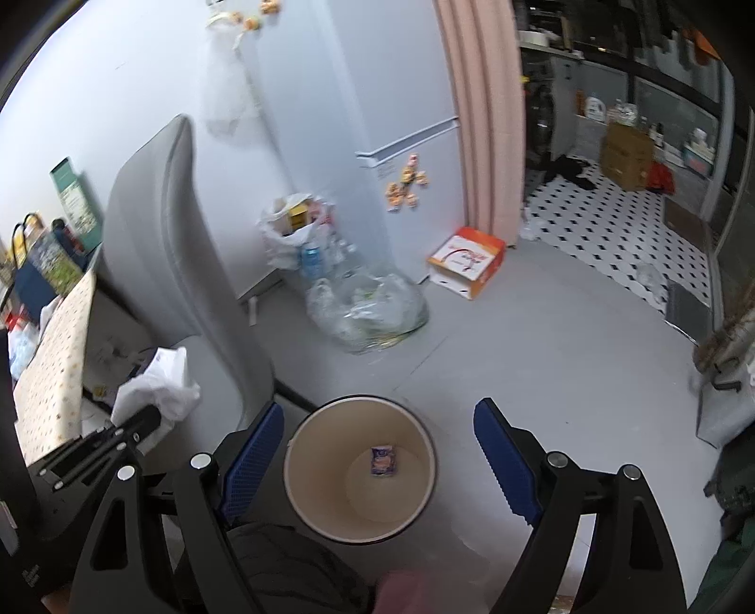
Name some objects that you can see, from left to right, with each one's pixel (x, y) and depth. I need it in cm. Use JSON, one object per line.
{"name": "white crumpled tissue", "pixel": [166, 384], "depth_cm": 16.2}
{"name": "gray chair", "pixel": [208, 284], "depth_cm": 34.6}
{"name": "white plastic bag", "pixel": [282, 251], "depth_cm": 96.3}
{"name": "beige trash bin", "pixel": [329, 482], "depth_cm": 53.1}
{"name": "clear plastic bag", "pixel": [364, 309], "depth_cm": 88.9}
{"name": "small purple packet", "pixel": [383, 463], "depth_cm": 59.0}
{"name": "orange and white box", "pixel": [465, 264], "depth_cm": 102.0}
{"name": "white plastic bag", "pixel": [531, 226], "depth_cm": 123.3}

